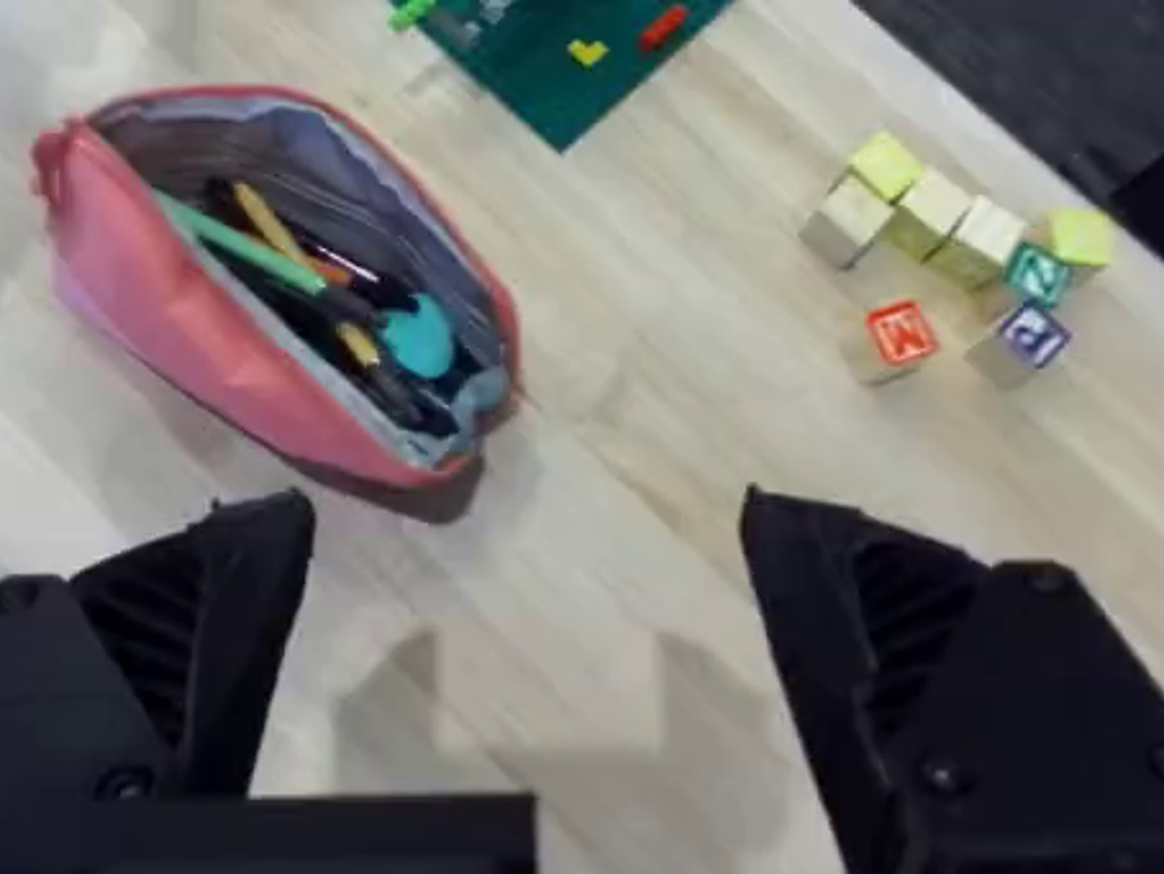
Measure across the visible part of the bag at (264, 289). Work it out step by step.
Actual size ≈ 13.4 cm
Edges: (189, 395), (373, 138)
Size in the image = sqrt((373 - 189)^2 + (395 - 138)^2) = 316 px
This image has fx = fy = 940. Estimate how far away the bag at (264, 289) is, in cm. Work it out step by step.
Distance from the camera = focal length * actual size / size in the image = 940 * 13.4 / 316 = 39.9 cm
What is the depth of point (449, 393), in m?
0.428
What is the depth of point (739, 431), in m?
0.472
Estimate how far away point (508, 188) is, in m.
0.496
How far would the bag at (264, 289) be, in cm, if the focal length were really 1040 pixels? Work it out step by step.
Distance from the camera = focal length * actual size / size in the image = 1040 * 13.4 / 316 = 44.1 cm
